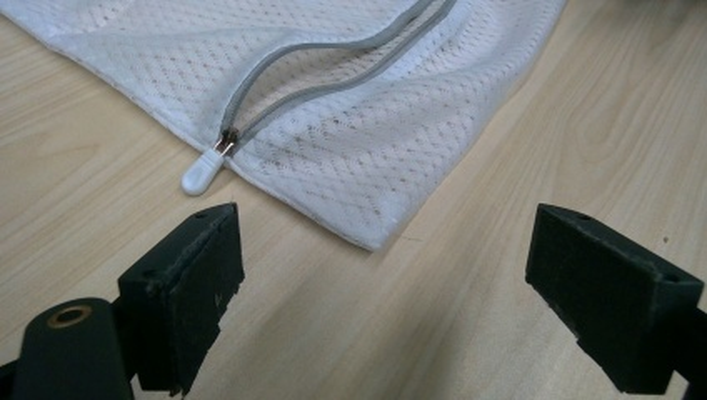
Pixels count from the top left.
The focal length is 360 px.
I need to know: is point 129,80 nearer the camera than point 50,252 is? Write 1 for yes and 0 for no.
Answer:
0
Checking: how far is point 382,22 from point 591,157? Answer in a sentence.
Answer:
Point 382,22 and point 591,157 sit about 132 millimeters from each other.
Figure out whether point 639,234 or point 426,45 is nearer the camera. Answer in a sentence.
Answer:
Of point 639,234 and point 426,45, the one nearer the lens is point 639,234.
Camera distance of point 382,22? Answer in a sentence.
Answer:
Measured from the camera, point 382,22 is 209 millimeters away.
